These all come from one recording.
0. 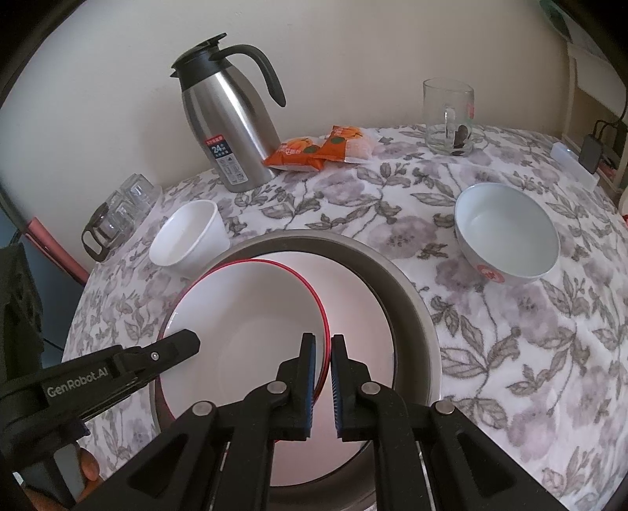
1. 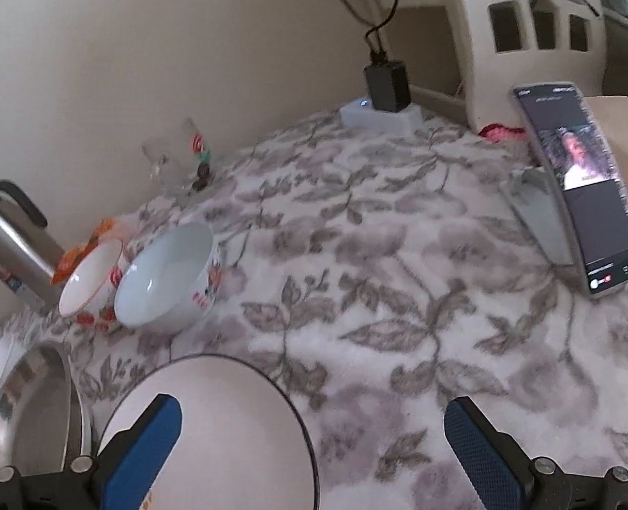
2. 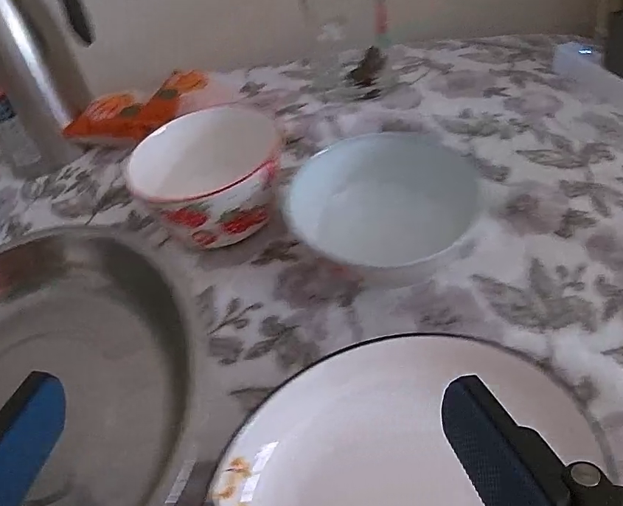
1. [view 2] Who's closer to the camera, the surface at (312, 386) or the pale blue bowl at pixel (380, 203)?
surface at (312, 386)
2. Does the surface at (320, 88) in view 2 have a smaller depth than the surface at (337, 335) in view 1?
no
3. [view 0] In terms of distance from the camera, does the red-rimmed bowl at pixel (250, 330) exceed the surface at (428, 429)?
yes
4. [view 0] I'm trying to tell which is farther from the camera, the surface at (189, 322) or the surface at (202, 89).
surface at (202, 89)
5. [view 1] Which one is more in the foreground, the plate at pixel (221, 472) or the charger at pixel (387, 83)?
plate
